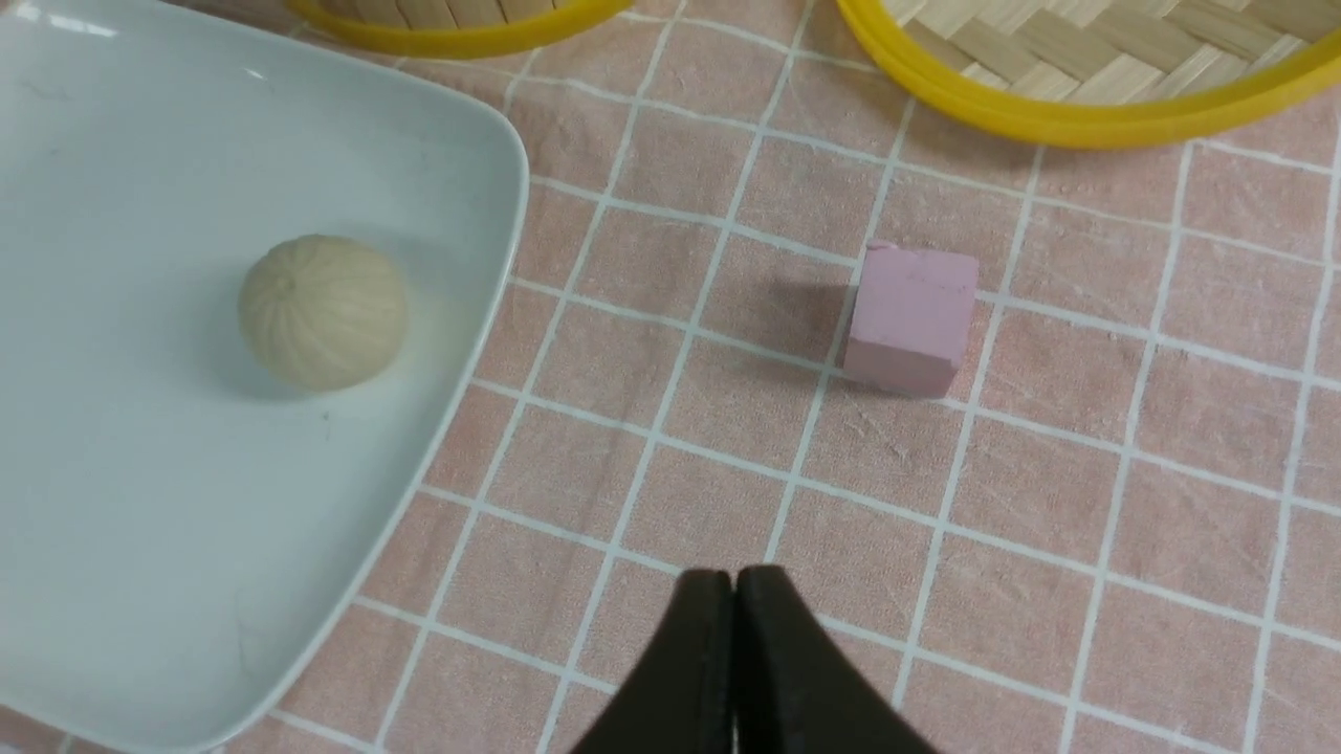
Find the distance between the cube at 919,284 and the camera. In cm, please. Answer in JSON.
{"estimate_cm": 28.6}
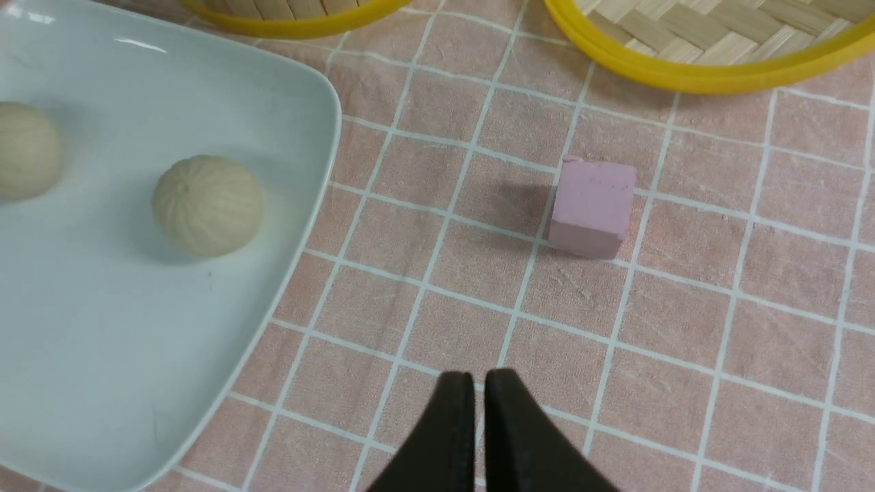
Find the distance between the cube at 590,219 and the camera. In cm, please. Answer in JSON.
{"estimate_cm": 28.0}
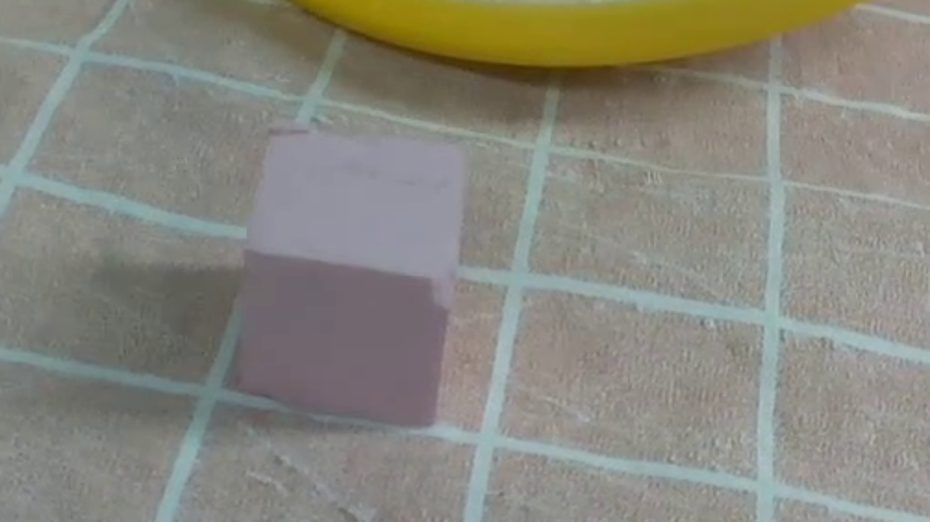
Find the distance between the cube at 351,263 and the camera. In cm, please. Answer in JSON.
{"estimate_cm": 26.2}
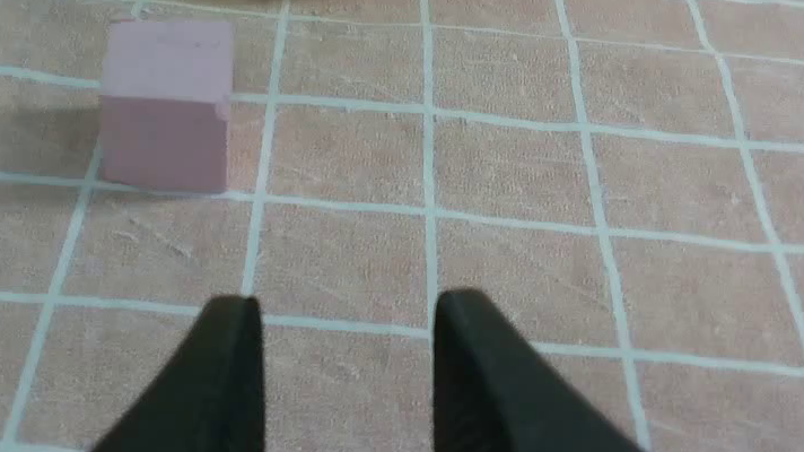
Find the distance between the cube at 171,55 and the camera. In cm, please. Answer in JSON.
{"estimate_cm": 27.3}
